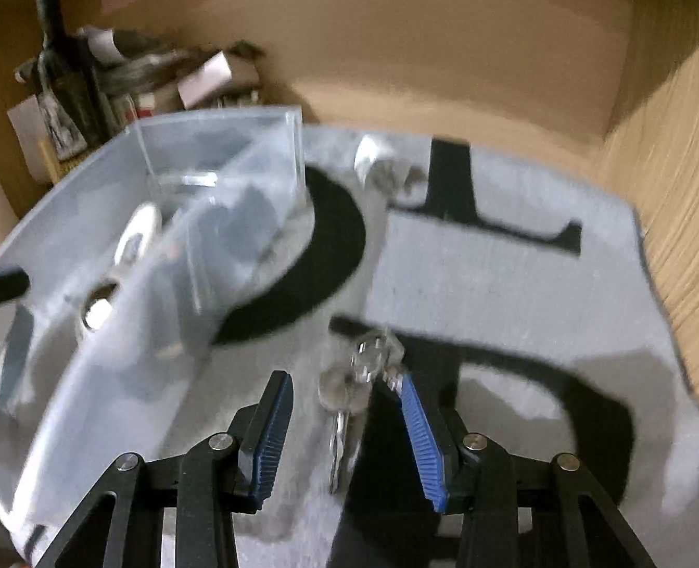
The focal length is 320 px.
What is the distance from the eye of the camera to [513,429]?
128 mm

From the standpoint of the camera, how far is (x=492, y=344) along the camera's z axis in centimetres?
16.1

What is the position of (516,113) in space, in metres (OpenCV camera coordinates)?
(0.194, -0.201, 0.299)

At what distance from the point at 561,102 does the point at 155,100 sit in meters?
0.46

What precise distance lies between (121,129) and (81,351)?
1.200ft

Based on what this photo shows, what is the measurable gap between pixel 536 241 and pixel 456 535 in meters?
0.21

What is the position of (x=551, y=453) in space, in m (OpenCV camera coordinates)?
(0.099, 0.080, 0.117)

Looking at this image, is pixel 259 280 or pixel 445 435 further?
pixel 259 280

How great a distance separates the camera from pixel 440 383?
147mm

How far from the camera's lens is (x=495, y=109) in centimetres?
30.5

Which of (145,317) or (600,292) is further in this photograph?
(600,292)

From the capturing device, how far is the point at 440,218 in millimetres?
232

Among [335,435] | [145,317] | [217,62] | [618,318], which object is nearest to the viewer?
[145,317]

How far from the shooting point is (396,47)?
28.2 centimetres

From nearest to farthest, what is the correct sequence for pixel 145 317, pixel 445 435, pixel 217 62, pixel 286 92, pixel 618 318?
pixel 445 435 → pixel 145 317 → pixel 618 318 → pixel 217 62 → pixel 286 92

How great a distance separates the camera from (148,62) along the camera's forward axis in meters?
0.24

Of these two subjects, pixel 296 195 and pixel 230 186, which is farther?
pixel 296 195

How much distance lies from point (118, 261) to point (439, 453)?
210 millimetres

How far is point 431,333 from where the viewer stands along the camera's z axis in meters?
0.17

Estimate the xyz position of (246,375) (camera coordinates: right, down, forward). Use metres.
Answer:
(-0.051, 0.045, 0.149)

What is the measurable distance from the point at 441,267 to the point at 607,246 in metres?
0.17

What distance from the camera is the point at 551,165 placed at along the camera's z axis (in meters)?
0.33

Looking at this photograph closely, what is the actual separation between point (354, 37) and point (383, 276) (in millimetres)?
288
